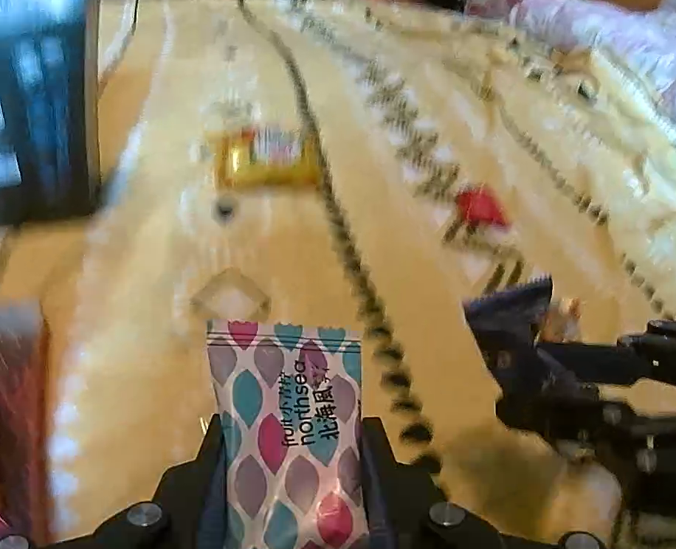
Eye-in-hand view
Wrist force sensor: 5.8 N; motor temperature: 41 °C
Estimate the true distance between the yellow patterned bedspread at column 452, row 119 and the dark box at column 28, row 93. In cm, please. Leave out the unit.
51.2
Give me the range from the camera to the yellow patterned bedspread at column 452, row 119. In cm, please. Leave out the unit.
58.5
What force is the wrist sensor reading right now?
5.8 N
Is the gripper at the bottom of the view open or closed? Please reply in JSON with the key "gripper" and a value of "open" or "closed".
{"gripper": "closed"}
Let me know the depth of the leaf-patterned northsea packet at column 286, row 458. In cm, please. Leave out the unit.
9.9
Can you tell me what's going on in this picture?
A black gripper is holding a colourful patterned packet above a yellow patterned cloth with other small wrapped items on it, while a second black gripper is at the right near a dark packet.
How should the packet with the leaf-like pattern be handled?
Gently, without crushing it.
